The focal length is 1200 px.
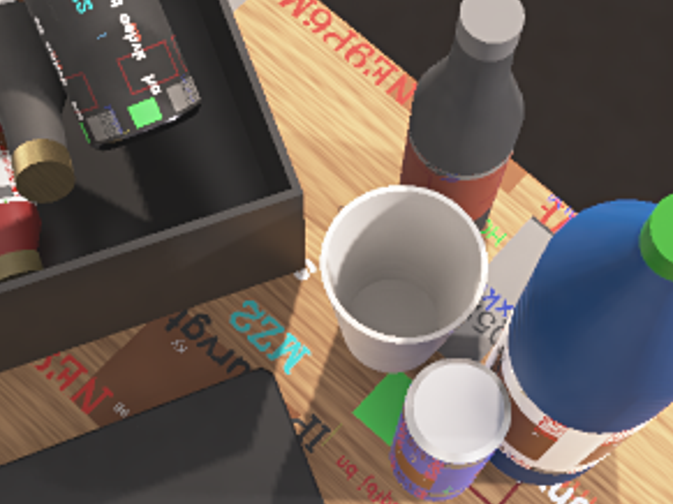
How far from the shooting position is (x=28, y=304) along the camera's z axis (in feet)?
2.10

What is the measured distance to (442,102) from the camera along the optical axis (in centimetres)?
60.6

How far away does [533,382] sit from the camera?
1.785 ft

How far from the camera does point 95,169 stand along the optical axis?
0.77 metres

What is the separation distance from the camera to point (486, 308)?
741mm
